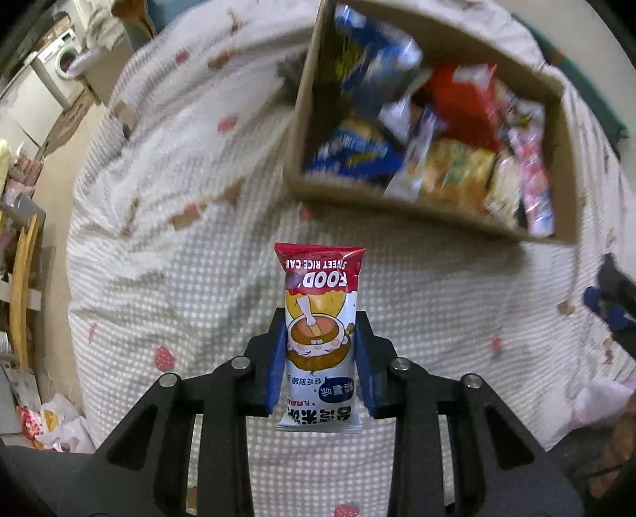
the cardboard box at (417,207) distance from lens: 20 centimeters
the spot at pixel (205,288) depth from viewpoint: 20 centimeters
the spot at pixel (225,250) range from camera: 20 centimeters
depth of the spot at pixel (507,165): 18 centimeters
